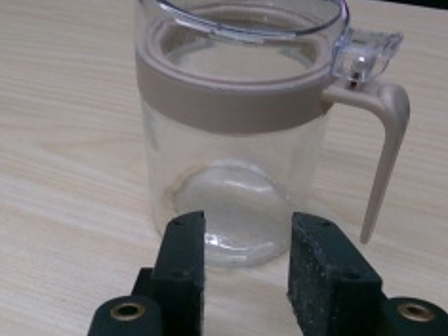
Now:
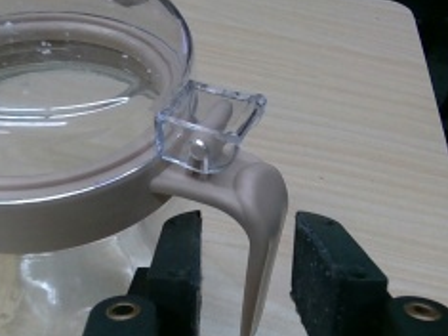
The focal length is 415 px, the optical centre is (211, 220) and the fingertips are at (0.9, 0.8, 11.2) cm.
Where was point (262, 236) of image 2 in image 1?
[396, 128]
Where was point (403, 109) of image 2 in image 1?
out of view
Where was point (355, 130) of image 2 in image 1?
[440, 116]
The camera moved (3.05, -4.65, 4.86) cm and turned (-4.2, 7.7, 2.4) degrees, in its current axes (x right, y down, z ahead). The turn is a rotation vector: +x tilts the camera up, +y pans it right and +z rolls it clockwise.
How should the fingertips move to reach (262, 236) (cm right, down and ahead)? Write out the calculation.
In image 1: (396, 128)
Lens distortion: small
Without the rotation = (396, 128) rotated by (4.2, -7.7, -2.4) degrees = (331, 94)
Shift in y = 94 - 236 = -142 px
Pixels from centre = 94 - 220 = -126 px
Depth = (focal length * move down - pixels from centre * move ahead) / shift = (415 * (-4.65) - (-126) * 4.86) / (-142) = (-1929.75 - (-612.36)) / (-142) = -1317.39 / (-142) = 9.3 cm
Right of the camera = (x - centre x) * depth / focal length = (262 - 211) * 9.3 / 415 = 1.1 cm
Down from the camera = (y - centre y) * depth / focal length = (236 - 220) * 9.3 / 415 = 0.4 cm
From the fingertips = (right, down, depth) - fingertips = (1.1, 0.4, 9.3) - (0.9, 0.8, 11.2) = (0.2, -0.4, -1.9) cm
Between the fingers? maybe
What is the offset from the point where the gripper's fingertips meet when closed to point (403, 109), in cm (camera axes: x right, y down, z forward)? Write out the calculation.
In image 1: out of view, so can't triangulate
Estimated depth ≈ 28.2 cm
Right of the camera = (x - centre x) * depth / focal length = (403 - 211) * 28.2 / 415 = 13.0 cm
Down from the camera = (y - centre y) * depth / focal length = (109 - 220) * 28.2 / 415 = -7.5 cm
From the fingertips = (right, down, depth) - fingertips = (13.0, -7.5, 28.2) - (0.9, 0.8, 11.2) = (12.1, -8.3, 17.0) cm
Between the fingers? no
